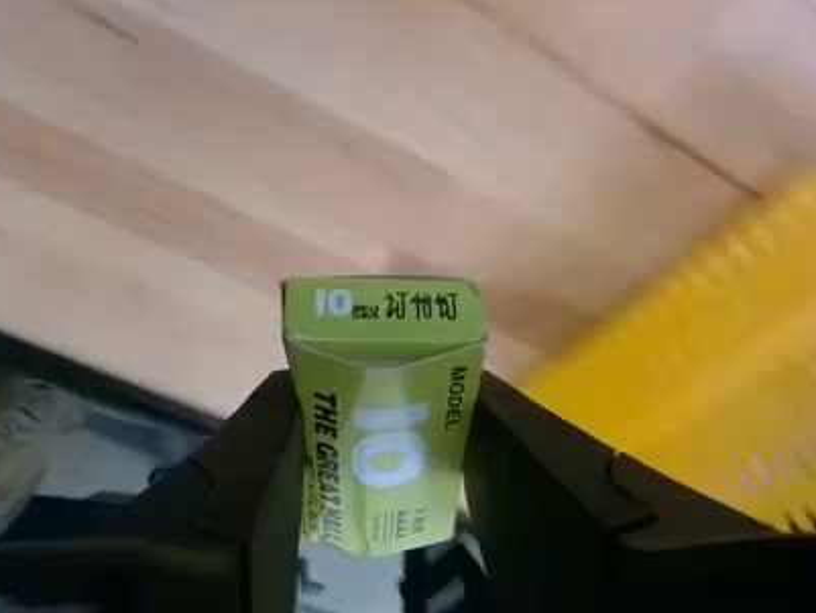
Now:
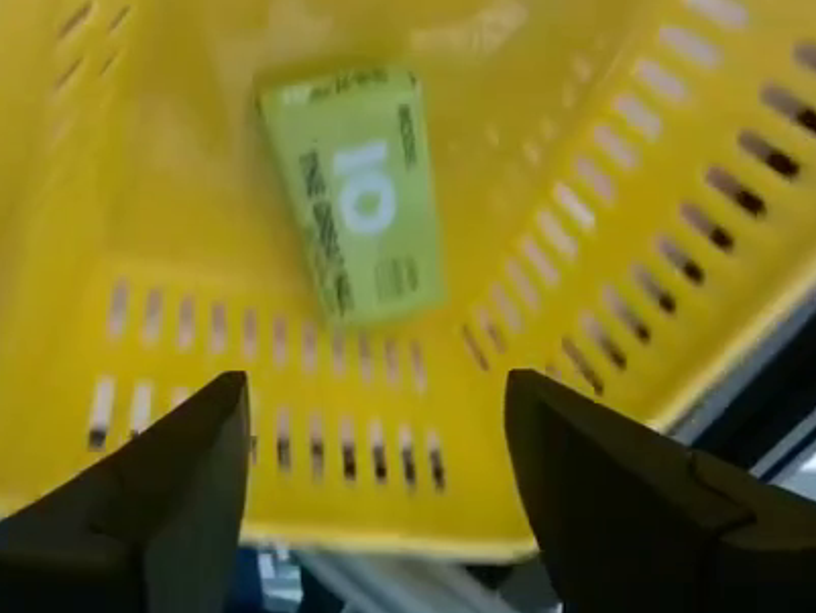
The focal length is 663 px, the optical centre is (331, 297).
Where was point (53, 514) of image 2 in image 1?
on the gripper
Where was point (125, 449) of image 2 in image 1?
on the gripper
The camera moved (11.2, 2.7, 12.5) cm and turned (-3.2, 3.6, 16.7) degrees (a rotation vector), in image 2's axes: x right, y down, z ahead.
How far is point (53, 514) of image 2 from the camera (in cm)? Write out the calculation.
Same point in image 1: it moves with the camera, so can't triangulate
Depth ≈ 6.2 cm
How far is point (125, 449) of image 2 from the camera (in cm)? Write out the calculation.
Same point in image 1: it moves with the camera, so can't triangulate
Depth ≈ 7.7 cm
